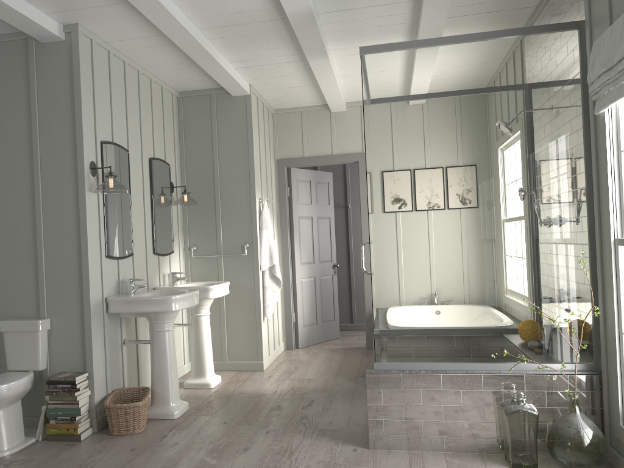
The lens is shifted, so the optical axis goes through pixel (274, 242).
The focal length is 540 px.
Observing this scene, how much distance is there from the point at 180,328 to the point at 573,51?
387 cm

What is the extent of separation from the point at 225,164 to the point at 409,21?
220 centimetres

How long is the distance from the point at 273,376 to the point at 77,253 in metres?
2.21

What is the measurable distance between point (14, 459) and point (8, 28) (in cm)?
282

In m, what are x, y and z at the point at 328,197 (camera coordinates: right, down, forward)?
(0.69, -0.57, 6.77)

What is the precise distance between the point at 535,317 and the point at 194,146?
3.55 m

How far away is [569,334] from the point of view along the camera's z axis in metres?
2.95

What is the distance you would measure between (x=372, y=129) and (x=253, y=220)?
2.25 metres

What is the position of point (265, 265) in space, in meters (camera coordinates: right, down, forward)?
(-0.09, 0.23, 5.27)

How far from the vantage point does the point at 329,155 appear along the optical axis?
610 cm

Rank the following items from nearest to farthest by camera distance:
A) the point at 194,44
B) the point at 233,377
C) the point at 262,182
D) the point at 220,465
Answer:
1. the point at 220,465
2. the point at 194,44
3. the point at 233,377
4. the point at 262,182

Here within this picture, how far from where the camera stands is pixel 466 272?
10.1 ft

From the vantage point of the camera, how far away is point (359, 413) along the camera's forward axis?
3810mm

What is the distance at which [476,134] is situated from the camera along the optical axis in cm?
305

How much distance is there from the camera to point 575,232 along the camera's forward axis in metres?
2.94

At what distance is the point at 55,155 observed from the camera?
3714 millimetres

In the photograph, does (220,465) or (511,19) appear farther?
(511,19)

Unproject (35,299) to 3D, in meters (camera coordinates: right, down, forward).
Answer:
(-1.67, 0.40, 3.75)

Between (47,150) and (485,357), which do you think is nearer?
(485,357)

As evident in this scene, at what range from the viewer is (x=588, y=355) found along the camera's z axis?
2932mm

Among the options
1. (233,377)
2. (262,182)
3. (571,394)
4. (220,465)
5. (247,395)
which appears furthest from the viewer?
(262,182)

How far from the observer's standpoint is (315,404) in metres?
4.07

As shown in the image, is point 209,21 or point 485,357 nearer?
point 485,357
